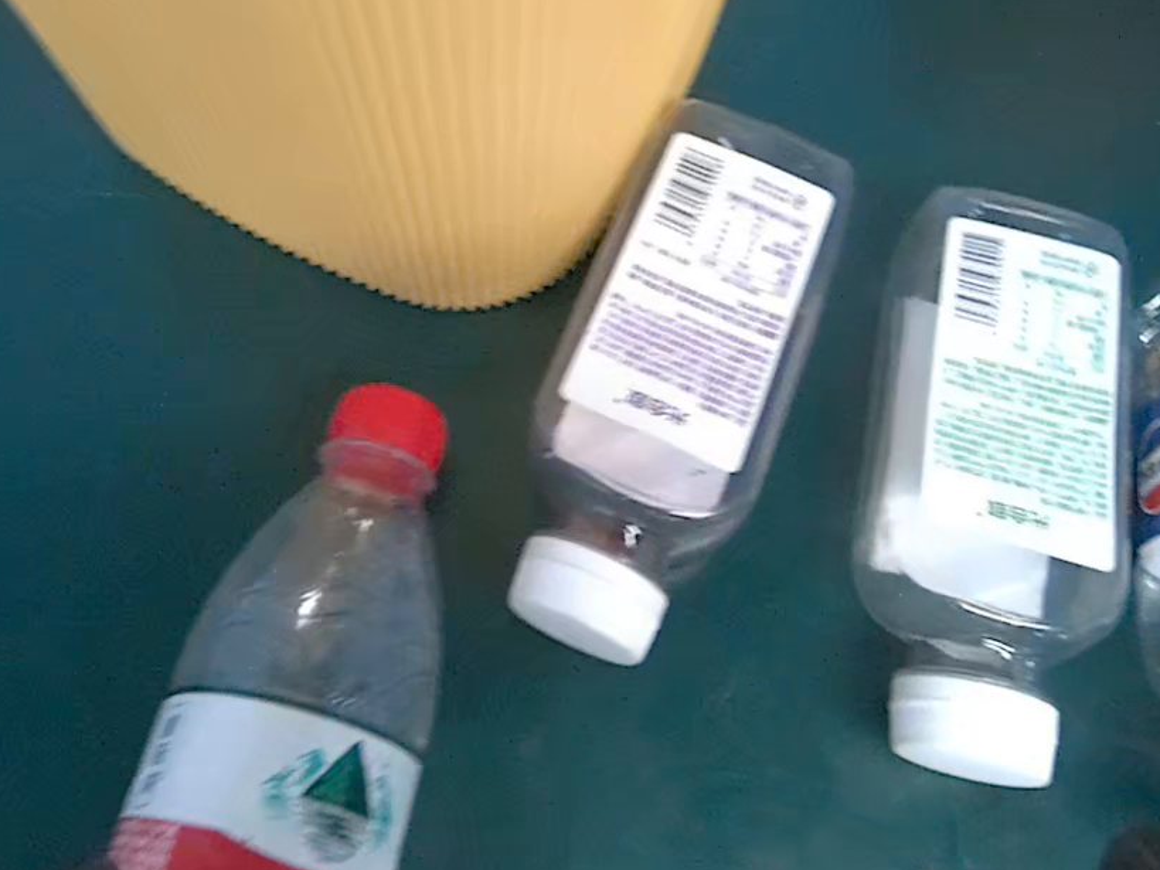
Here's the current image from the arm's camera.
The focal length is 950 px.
So if the barcode label seen at 979,251 were to go to where the red-and-white label seen at 262,831 is, what's that move in the camera's left/right, up/down and forward/back?
[A] 7.1 inches left, then 4.5 inches down, then 3.7 inches back
[B] 7.1 inches left, then 4.5 inches up, then 3.7 inches back
[C] 7.1 inches right, then 4.5 inches up, then 3.7 inches back
[D] 7.1 inches right, then 4.5 inches down, then 3.7 inches back
[A] 7.1 inches left, then 4.5 inches down, then 3.7 inches back
Camera directions only: what left/right, up/down and forward/back move takes the barcoded white label seen at 677,357 to the red-and-white label seen at 262,831?
[A] 3.5 inches right, then 3.3 inches down, then 2.9 inches back
[B] 3.5 inches right, then 3.3 inches up, then 2.9 inches back
[C] 3.5 inches left, then 3.3 inches down, then 2.9 inches back
[D] 3.5 inches left, then 3.3 inches up, then 2.9 inches back
[C] 3.5 inches left, then 3.3 inches down, then 2.9 inches back
For grasp planning: is the width of the barcoded white label seen at 677,357 more than 3 inches?
[A] Yes
[B] No
[B] No
